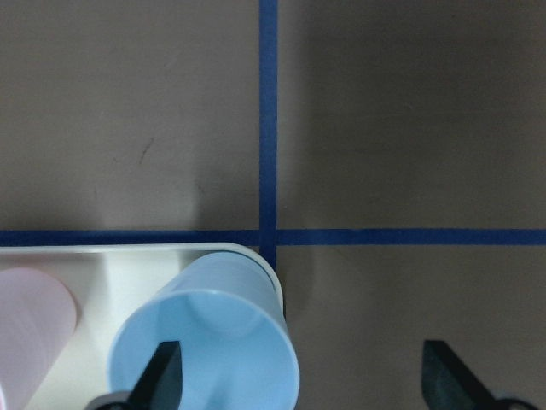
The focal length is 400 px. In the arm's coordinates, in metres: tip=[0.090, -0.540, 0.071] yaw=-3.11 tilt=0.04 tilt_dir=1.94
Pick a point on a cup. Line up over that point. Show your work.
Cup: pixel (209, 342)
Going straight down, the gripper lands at: (294, 280)
Error right in the picture ≈ -0.052 m
Error up in the picture ≈ -0.033 m
Picture right, in the arm's axes = (cos(yaw), sin(yaw)) = (cos(-3.11), sin(-3.11)) = (-1.000, -0.032)
Picture up, in the arm's axes = (-sin(yaw), cos(yaw)) = (0.032, -1.000)
Move = error right · picture right + error up · picture up = -0.052 · (-1.000, -0.032) + (-0.033) · (0.032, -1.000) = (0.051, 0.035) m
Goal = tip + move = (0.090, -0.540) + (0.051, 0.035) = (0.141, -0.505) m
Length of the move = √(0.051² + 0.035²) = 0.062 m
Lined up before the move (within 0.02 m)? 0.062 ≥ 0.02, so no
